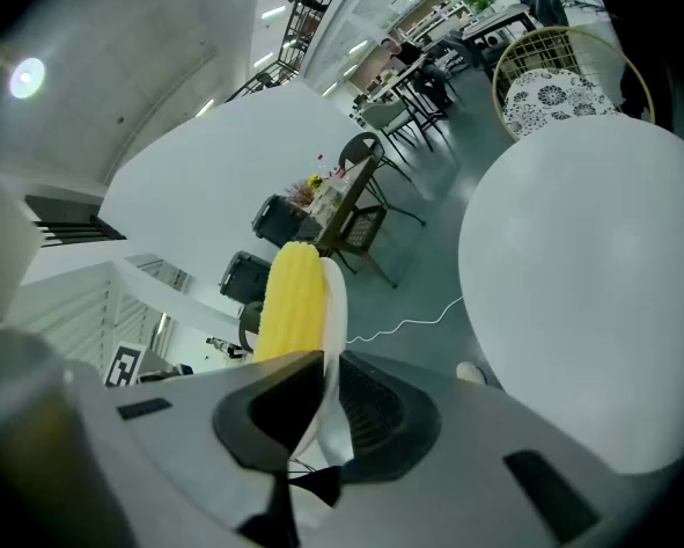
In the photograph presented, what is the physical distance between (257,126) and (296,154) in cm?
78.0

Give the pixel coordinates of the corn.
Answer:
[291,301]

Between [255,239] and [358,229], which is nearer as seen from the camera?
[358,229]

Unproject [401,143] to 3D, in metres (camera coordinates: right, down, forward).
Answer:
(0.906, -1.965, 2.201)

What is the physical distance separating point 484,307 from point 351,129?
12.349 feet

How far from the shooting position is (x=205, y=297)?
154.12 inches

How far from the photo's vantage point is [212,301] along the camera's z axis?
155.28 inches

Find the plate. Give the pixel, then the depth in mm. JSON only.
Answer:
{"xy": [336, 313], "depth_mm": 118}

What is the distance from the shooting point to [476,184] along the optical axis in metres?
0.969

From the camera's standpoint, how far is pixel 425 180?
143.4 centimetres

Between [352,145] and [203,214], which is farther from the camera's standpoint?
[203,214]

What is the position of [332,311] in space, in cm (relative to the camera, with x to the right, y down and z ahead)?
(-0.6, 2.6, 11.9)

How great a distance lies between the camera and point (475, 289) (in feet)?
0.735

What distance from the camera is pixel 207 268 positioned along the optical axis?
223.7 centimetres

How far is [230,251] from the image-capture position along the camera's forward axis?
90.66 inches

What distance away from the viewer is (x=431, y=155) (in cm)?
151.0

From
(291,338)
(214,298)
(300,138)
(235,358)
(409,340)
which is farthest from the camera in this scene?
(235,358)

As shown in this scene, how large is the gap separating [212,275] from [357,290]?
2243 mm

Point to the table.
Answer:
(590, 289)

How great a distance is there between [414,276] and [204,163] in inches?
117.98
